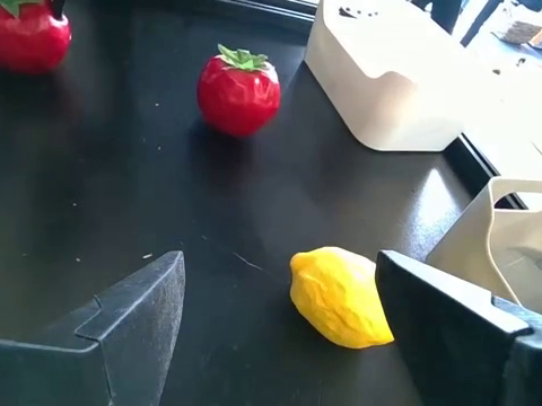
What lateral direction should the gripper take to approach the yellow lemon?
right

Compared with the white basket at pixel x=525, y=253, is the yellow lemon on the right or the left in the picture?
left

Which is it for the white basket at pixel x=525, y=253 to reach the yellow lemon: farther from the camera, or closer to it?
closer

